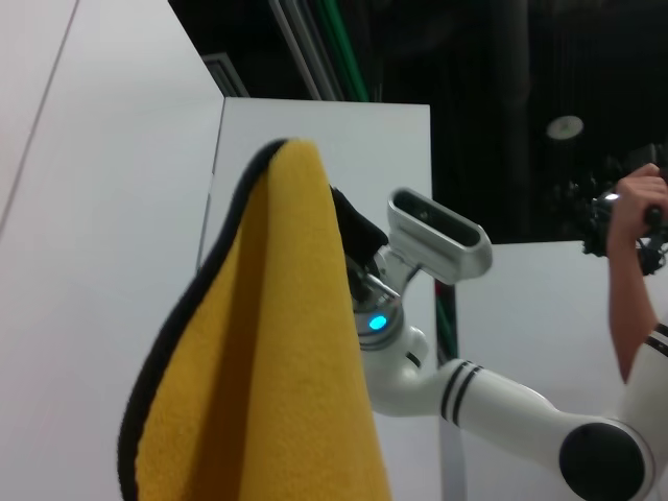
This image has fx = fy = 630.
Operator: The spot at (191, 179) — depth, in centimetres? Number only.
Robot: 102.1
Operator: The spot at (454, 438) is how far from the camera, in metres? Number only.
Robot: 1.327
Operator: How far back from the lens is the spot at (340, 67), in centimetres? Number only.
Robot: 254.3
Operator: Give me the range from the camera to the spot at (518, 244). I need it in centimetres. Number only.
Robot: 155.5
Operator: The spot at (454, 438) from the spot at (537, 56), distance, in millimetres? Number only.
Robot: 2311
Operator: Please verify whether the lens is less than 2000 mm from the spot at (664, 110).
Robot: Nope
